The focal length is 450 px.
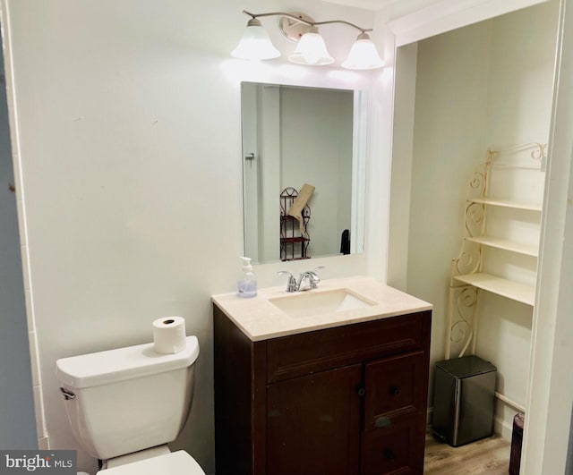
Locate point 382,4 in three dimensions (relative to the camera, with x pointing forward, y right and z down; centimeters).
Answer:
(203, 44, -106)

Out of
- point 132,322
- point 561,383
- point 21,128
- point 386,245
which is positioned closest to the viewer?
point 561,383

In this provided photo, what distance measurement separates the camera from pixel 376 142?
7.25 feet

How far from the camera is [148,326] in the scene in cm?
187

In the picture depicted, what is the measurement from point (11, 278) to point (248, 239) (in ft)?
5.24

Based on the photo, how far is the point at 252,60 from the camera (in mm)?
1875

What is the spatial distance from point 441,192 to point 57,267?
75.9 inches

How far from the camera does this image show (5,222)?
416 millimetres

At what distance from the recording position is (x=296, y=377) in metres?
1.64

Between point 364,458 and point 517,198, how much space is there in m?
1.55

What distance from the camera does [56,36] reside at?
1.57 m

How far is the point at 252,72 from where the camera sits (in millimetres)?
1919

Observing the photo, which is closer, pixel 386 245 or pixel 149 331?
pixel 149 331

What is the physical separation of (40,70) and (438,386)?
2.42 meters

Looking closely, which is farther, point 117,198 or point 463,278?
point 463,278

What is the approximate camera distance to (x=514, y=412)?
2.46 meters

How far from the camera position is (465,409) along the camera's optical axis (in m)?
2.39

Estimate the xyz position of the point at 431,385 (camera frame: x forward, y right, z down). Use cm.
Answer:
(259, 84, 86)

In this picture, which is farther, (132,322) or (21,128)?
(132,322)

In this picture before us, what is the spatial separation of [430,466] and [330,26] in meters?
2.21

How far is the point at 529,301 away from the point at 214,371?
1.52m

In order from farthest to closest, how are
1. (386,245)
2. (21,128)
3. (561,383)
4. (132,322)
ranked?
(386,245), (132,322), (21,128), (561,383)

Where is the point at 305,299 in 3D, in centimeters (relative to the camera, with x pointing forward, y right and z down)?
(206, 9, 28)
